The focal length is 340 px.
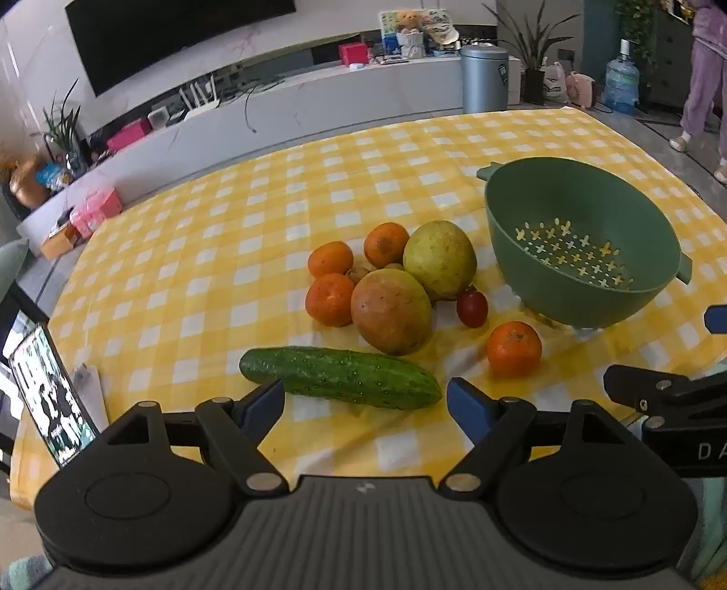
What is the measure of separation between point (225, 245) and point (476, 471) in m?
0.417

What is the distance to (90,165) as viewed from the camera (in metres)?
1.422

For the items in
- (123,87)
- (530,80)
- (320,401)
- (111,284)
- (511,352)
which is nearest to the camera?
(511,352)

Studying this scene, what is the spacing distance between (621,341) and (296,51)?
6.501ft

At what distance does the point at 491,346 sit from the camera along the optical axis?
9.40 inches

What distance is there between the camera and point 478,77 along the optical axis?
4.342 ft

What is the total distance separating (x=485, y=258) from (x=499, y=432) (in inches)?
10.85

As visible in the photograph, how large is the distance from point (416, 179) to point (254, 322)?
285 millimetres

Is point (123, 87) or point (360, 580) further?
point (123, 87)

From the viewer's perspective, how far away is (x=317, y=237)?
38.6 cm

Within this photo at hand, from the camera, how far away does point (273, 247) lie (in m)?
0.389

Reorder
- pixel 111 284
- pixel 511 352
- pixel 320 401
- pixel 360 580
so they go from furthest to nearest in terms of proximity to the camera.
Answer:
pixel 111 284, pixel 320 401, pixel 511 352, pixel 360 580

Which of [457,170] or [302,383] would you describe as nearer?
[302,383]

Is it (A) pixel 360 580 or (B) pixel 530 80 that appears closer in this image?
(A) pixel 360 580

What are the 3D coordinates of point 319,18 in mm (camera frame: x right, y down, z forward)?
(-243, -1502, 1311)

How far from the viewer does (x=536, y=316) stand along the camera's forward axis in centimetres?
27.2

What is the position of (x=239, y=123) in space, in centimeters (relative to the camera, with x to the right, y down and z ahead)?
(-63.5, -89.8, 145.1)

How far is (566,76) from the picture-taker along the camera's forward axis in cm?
155.9

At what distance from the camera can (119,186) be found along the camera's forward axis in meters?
1.478

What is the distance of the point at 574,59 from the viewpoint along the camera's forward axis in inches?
63.16

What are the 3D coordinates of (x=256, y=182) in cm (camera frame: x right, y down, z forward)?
(-17.8, -19.4, 50.7)

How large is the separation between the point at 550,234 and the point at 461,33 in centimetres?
194.1

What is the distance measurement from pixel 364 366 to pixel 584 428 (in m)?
0.166
